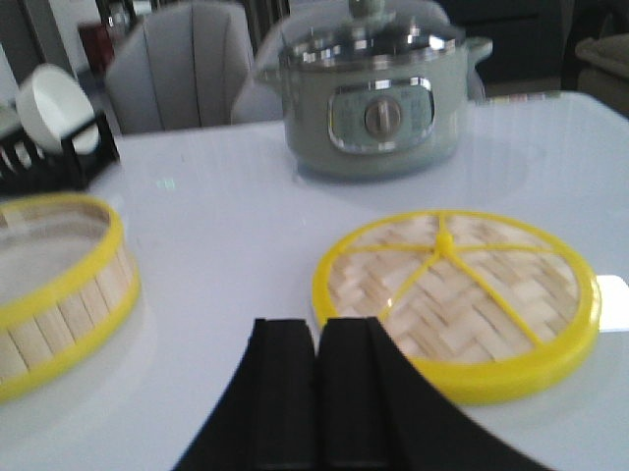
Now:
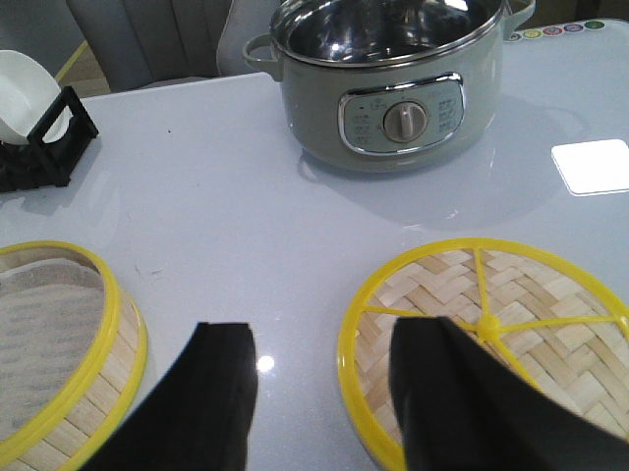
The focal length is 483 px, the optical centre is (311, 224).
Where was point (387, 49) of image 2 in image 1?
hidden
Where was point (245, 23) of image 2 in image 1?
[257, 90]
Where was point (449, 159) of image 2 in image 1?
[425, 171]
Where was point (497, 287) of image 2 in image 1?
[457, 230]
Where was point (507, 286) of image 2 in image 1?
[466, 230]
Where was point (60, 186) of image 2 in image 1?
[79, 190]
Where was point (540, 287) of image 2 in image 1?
[494, 232]
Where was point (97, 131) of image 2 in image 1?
[118, 155]
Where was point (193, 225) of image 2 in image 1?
[193, 213]
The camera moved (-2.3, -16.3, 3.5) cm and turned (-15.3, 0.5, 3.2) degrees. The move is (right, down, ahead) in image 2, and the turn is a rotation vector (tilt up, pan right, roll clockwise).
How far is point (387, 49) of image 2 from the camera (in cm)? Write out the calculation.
Same point in image 1: hidden, so can't triangulate
Depth by eye ≈ 57.8 cm
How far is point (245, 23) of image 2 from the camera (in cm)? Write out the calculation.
Same point in image 1: (257, 90)
Lens distortion: small
With the camera's turn undone = (257, 90) rotated by (15.3, -0.5, -3.2) degrees = (234, -60)
Disparity in y = -60 - 23 = -83 px
Pixels from centre = -60 - 224 = -284 px
Depth = (focal length · move down - pixels from centre · move ahead) / disparity = (483 · (-16.3) - (-284) · 3.5) / (-83) = (-7872.9 - (-994)) / (-83) = -6878.9 / (-83) = 82.9 cm
